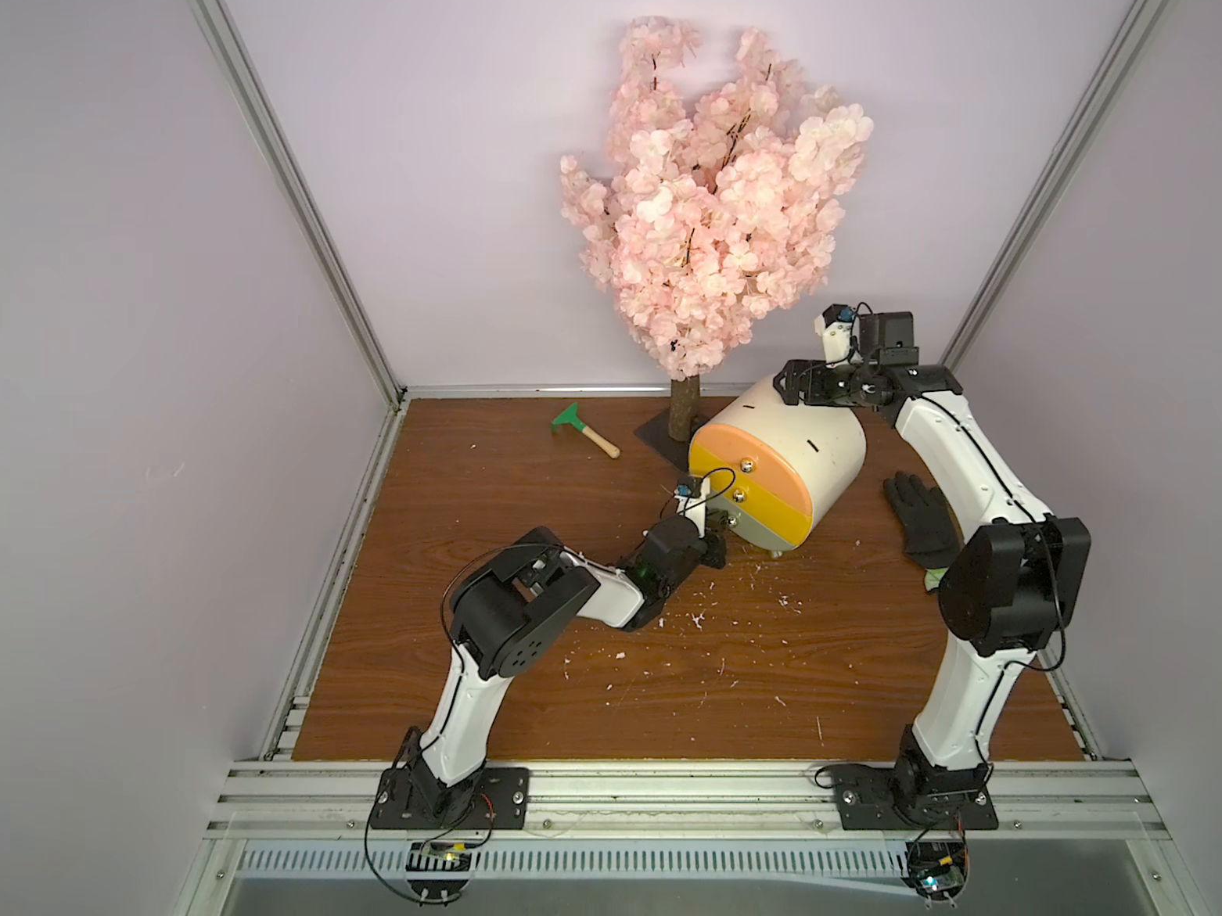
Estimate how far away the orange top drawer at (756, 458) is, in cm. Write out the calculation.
Actual size ~ 19.3 cm
Endpoints: (704, 425), (807, 490)
Apparent size = sqrt((807 - 704)**2 + (490 - 425)**2) = 122 px
Focal length ~ 570 px
Distance from the camera = focal length * actual size / apparent size = 570 * 19.3 / 122 = 90.2 cm
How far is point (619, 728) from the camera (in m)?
0.807
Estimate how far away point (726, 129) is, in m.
0.747
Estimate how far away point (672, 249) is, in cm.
65.6
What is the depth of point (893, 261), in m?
1.024
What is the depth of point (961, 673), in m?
0.574
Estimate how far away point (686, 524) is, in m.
0.776
